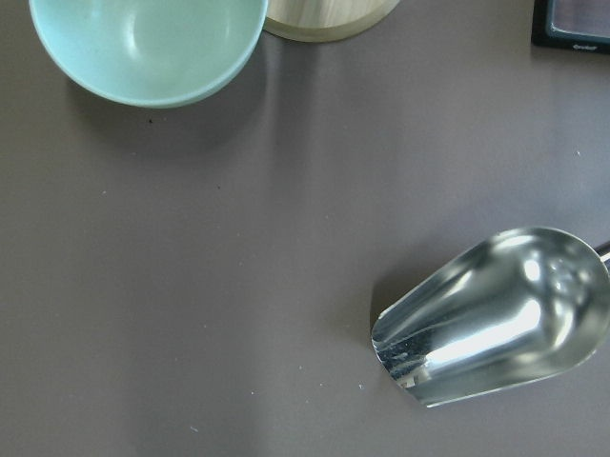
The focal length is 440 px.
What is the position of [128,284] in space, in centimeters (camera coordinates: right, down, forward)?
(-12.3, 3.9, 30.3)

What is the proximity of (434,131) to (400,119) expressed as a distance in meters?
0.025

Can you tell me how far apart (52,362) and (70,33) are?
217 millimetres

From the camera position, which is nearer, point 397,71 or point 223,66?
point 223,66

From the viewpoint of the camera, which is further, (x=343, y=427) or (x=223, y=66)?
(x=343, y=427)

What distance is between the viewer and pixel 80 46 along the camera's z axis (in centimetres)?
27.3

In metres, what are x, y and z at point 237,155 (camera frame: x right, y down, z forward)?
(-0.047, -0.050, 0.305)

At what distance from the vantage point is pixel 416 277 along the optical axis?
0.308 metres

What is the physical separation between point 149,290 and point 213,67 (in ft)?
0.518

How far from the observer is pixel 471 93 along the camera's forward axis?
308mm

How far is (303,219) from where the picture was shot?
306 millimetres

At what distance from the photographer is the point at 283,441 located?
306mm

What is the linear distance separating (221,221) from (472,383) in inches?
7.80

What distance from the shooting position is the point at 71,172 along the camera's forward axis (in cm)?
30.3

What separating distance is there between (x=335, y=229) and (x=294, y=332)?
3.03 inches

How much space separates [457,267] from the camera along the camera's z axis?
0.276m

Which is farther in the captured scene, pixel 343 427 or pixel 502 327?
pixel 343 427

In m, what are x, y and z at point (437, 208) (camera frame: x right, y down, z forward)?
(0.092, -0.013, 0.308)

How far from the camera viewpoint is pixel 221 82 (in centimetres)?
25.1

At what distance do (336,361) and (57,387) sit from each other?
193mm

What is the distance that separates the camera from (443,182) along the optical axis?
308 millimetres
